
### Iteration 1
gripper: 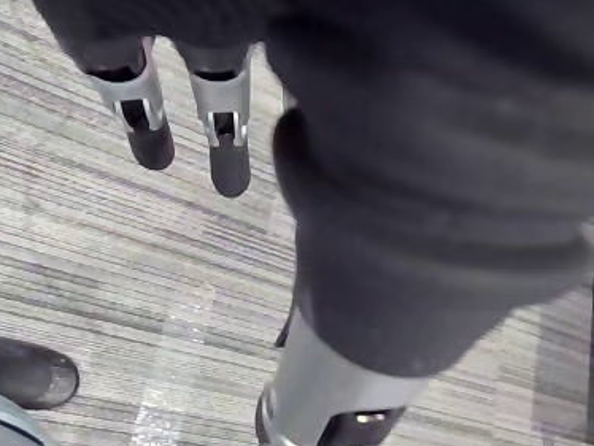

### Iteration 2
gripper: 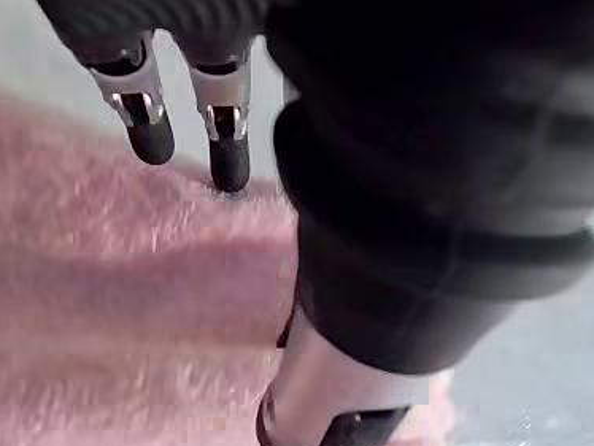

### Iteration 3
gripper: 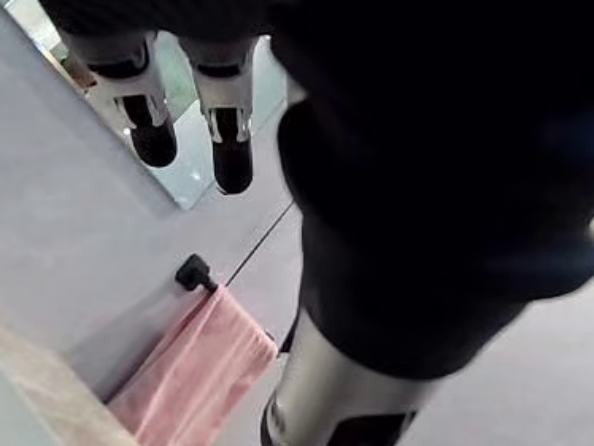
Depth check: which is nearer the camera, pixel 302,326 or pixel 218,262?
Pixel 302,326

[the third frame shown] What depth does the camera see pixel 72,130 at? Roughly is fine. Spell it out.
Sixty-three centimetres

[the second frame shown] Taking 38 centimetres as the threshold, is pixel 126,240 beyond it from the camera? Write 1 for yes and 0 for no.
0

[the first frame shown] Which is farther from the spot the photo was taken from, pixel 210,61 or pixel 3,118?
Pixel 3,118

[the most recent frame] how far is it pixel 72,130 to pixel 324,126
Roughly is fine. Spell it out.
Sixty-five centimetres

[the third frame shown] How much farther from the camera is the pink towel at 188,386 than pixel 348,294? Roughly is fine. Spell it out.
Eighty centimetres

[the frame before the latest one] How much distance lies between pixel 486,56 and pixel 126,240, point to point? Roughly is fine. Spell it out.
Nineteen centimetres

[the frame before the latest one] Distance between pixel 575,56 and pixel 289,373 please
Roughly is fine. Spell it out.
Seven centimetres

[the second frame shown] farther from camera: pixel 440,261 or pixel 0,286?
Pixel 0,286

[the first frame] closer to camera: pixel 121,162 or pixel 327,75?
Pixel 327,75

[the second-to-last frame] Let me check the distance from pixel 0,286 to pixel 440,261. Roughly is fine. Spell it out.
Eighteen centimetres

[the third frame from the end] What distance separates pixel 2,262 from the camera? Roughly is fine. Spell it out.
Fifty-four centimetres

